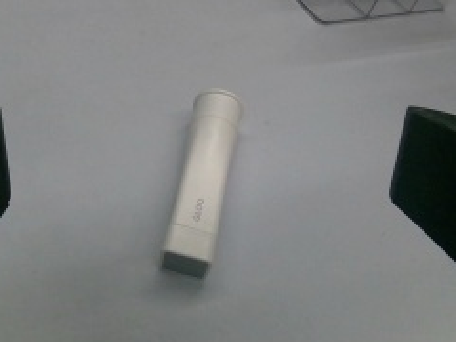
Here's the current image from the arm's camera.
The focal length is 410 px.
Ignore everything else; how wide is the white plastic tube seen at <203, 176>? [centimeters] It measures about 1.9 cm.
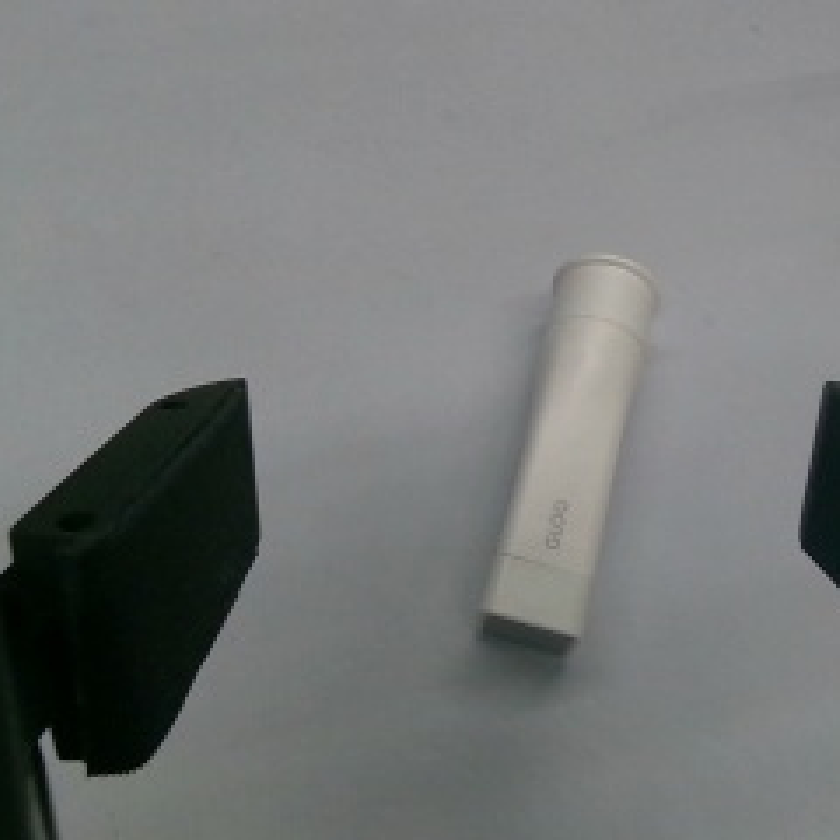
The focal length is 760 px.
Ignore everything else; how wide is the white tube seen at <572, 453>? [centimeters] It measures about 2.0 cm.
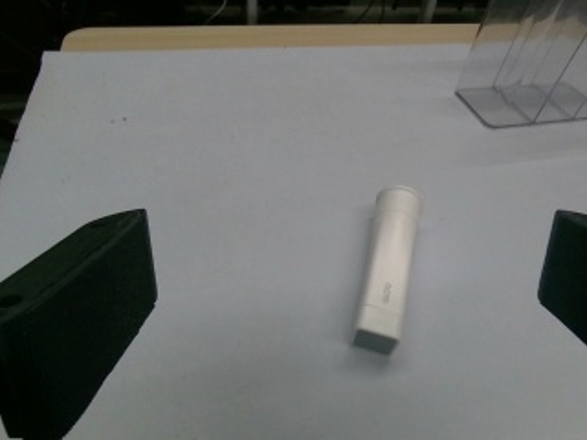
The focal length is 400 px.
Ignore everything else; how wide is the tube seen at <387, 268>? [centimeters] It measures about 2.0 cm.
